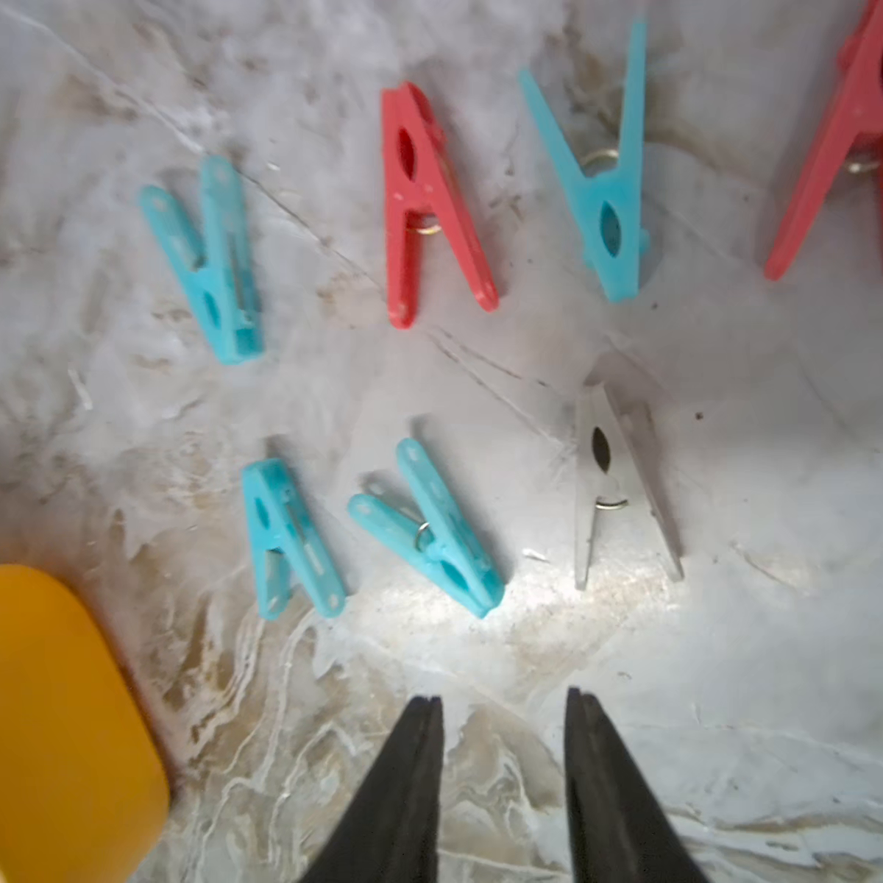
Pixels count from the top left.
If I tell a helper to swap the red peg at (x=880, y=112) with the edge-up teal clothespin at (x=208, y=265), in which direction would they carry the red peg at (x=880, y=112) across the image, left or right? Answer: left
Imagine showing someone this image flipped left-to-right; which object would they see farther right, the red peg at (x=880, y=112) or the edge-up teal clothespin at (x=208, y=265)? Answer: the edge-up teal clothespin
